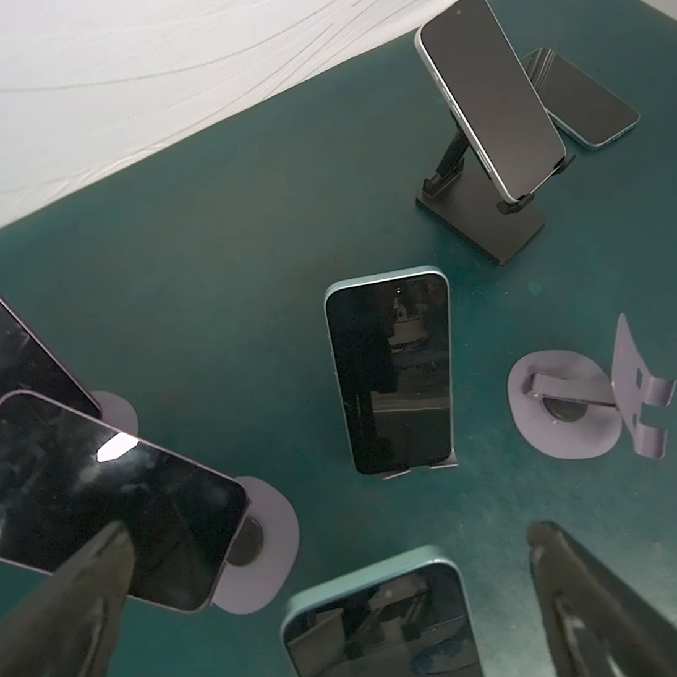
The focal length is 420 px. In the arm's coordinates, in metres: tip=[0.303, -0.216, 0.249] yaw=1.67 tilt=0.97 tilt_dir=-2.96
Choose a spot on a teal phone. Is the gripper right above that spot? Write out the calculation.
Teal phone: at (379, 638)
Going straight down, the gripper lands at: (362, 555)
Gap right in the image ~ 0.010 m
Gap up in the image ~ -0.026 m
Image right, in the arm's axes = (cos(yaw), sin(yaw)) = (cos(1.67), sin(1.67)) = (-0.099, 0.995)
Image up, in the arm's axes = (-sin(yaw), cos(yaw)) = (-0.995, -0.099)
Move = gap right * image right + gap up * image up = 0.010 * (-0.099, 0.995) + (-0.026) * (-0.995, -0.099) = (0.025, 0.013) m
Goal = tip + move = (0.303, -0.216) + (0.025, 0.013) = (0.328, -0.203) m
Distance to move = sqrt(0.025**2 + 0.013**2) = 0.028 m
Lined up (within 0.02 m)? 0.028 >= 0.02, so no
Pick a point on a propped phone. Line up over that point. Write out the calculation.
Propped phone: at (387, 313)
Going straight down, the gripper lands at: (362, 555)
Gap right in the image ~ 0.024 m
Gap up in the image ~ 0.113 m
Image right, in the arm's axes = (cos(yaw), sin(yaw)) = (cos(1.67), sin(1.67)) = (-0.099, 0.995)
Image up, in the arm's axes = (-sin(yaw), cos(yaw)) = (-0.995, -0.099)
Move = gap right * image right + gap up * image up = 0.024 * (-0.099, 0.995) + 0.113 * (-0.995, -0.099) = (-0.115, 0.013) m
Goal = tip + move = (0.303, -0.216) + (-0.115, 0.013) = (0.188, -0.203) m
Distance to move = sqrt((-0.115)**2 + 0.013**2) = 0.116 m
Lined up before moving (within 0.02 m)? 0.116 >= 0.02, so no
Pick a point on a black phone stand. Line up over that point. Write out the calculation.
Black phone stand: at (465, 202)
Going straight down, the gripper lands at: (362, 555)
Gap right in the image ~ 0.120 m
Gap up in the image ~ 0.295 m
Image right, in the arm's axes = (cos(yaw), sin(yaw)) = (cos(1.67), sin(1.67)) = (-0.099, 0.995)
Image up, in the arm's axes = (-sin(yaw), cos(yaw)) = (-0.995, -0.099)
Move = gap right * image right + gap up * image up = 0.120 * (-0.099, 0.995) + 0.295 * (-0.995, -0.099) = (-0.305, 0.090) m
Goal = tip + move = (0.303, -0.216) + (-0.305, 0.090) = (-0.002, -0.126) m
Distance to move = sqrt((-0.305)**2 + 0.090**2) = 0.318 m
Lined up before moving (within 0.02 m)? 0.318 >= 0.02, so no
